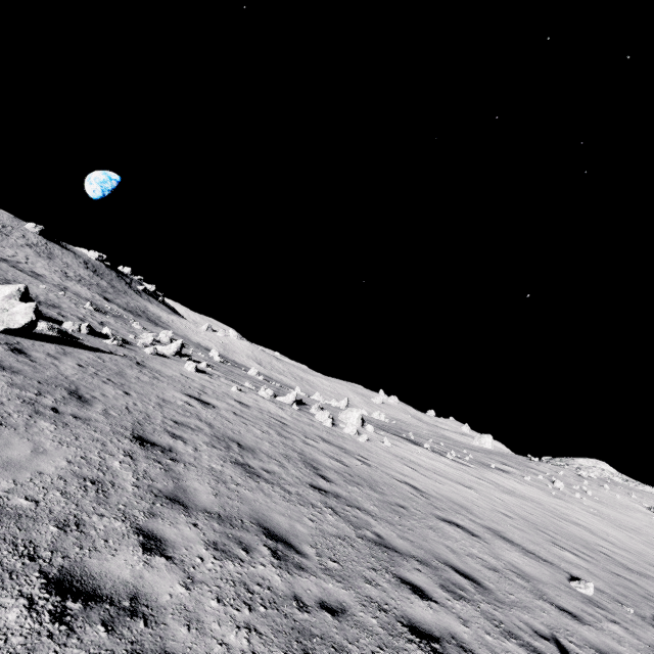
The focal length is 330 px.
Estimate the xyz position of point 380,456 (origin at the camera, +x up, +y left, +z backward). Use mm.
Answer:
(-6001, -2490, -15180)

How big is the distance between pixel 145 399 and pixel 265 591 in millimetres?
7613

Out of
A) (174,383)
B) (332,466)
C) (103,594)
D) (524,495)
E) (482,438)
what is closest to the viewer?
(103,594)

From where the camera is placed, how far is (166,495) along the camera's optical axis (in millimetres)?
5051

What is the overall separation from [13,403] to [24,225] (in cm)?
9625

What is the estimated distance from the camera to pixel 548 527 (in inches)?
543

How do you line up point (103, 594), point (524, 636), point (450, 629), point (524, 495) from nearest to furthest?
point (103, 594) < point (450, 629) < point (524, 636) < point (524, 495)

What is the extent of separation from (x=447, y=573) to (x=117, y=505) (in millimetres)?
5938

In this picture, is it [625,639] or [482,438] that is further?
[482,438]

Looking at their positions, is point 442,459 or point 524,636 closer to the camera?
point 524,636

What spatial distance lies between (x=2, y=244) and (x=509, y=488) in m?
76.1

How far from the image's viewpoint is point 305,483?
805 cm

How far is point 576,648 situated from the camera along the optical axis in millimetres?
5445

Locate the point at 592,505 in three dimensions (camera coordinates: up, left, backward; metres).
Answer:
(-12.48, -18.56, -22.89)

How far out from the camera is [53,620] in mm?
2580

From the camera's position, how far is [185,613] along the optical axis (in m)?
3.13

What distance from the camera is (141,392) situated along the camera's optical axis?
1027 cm

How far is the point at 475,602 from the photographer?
5.62 m

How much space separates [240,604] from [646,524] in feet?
103

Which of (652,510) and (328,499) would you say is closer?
(328,499)

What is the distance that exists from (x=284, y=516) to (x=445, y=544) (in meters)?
4.36

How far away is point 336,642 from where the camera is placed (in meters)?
3.54

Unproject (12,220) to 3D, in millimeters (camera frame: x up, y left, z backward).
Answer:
(23349, 68707, -71500)
